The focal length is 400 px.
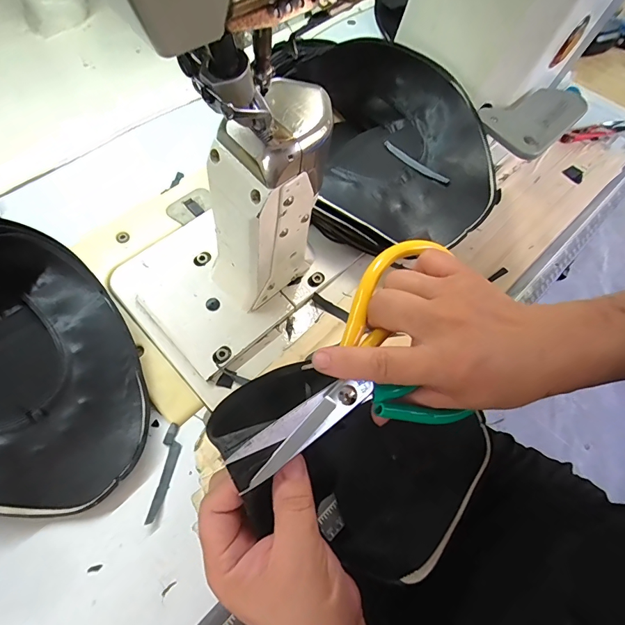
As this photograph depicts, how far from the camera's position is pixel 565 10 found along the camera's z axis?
0.999 feet

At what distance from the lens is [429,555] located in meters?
0.283

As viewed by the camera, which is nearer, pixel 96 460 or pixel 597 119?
pixel 96 460

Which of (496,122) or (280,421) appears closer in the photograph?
(280,421)

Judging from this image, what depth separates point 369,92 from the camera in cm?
40.9

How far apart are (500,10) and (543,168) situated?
0.198 meters

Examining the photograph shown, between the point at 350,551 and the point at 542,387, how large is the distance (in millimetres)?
177

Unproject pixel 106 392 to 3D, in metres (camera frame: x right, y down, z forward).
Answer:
(-0.165, 0.064, 0.318)

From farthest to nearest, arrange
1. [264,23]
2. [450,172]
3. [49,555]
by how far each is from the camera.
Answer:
1. [450,172]
2. [49,555]
3. [264,23]

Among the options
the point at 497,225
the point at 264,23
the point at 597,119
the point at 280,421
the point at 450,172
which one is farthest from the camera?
the point at 597,119

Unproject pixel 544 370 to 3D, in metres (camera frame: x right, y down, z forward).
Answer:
(0.131, 0.033, 0.225)

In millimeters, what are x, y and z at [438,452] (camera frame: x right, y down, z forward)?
(101, 112, 319)

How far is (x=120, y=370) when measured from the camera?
32.6 centimetres

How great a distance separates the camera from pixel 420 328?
22.5 centimetres

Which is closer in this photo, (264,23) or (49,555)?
(264,23)

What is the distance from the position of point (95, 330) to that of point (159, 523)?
0.160 metres

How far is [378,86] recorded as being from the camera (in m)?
0.402

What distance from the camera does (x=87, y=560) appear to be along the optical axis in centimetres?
27.9

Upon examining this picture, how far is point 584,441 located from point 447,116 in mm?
1037

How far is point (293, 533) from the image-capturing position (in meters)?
0.205

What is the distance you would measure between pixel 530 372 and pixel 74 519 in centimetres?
32.3

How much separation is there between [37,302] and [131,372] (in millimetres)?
102

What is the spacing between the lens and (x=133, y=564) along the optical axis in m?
0.278
